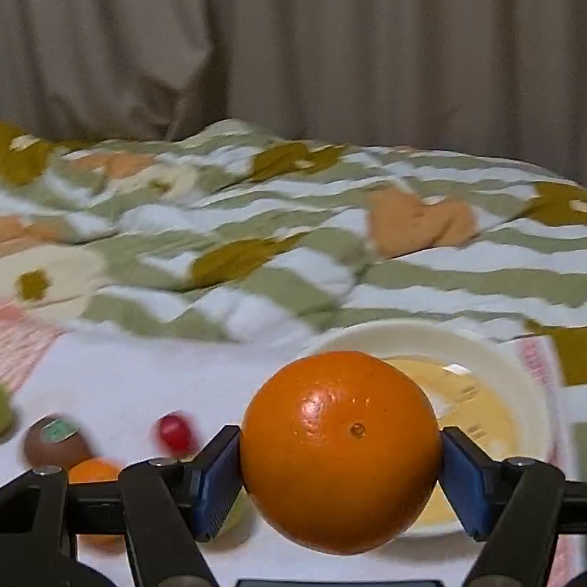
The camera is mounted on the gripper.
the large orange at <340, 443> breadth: 2.0 inches
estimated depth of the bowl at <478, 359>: 16.4 inches
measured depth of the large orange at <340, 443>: 4.6 inches
